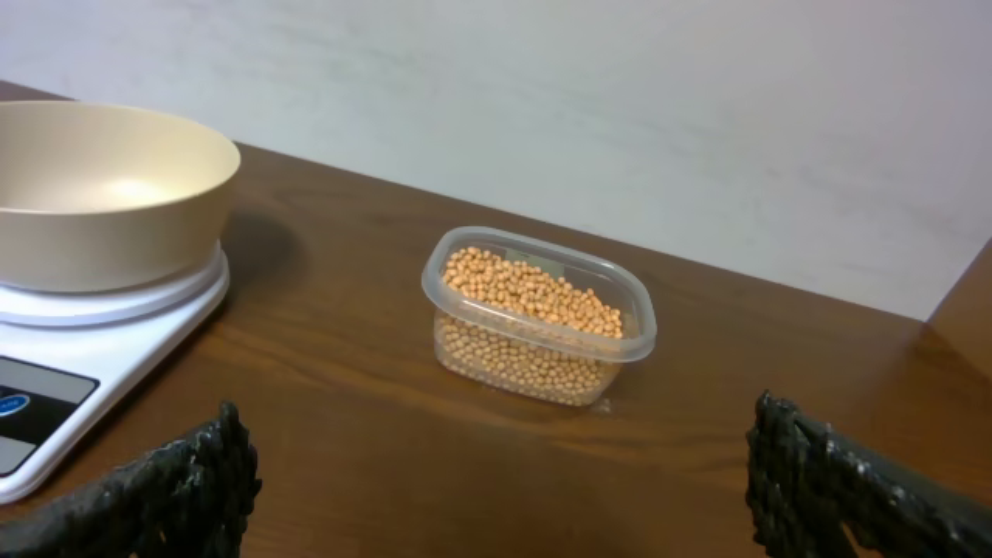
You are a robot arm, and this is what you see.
in the photo, which way should the gripper shift sideways to get in line with the white scale at <84, 341>?
[A] right
[B] left
B
Quick check: is the hand left or right of the bowl at <115, 171> in the frame?
[A] left
[B] right
B
On the screen, to get to the bowl at <115, 171>, which vertical direction does the white scale at <84, 341> need to take?
[A] up
[B] down
A
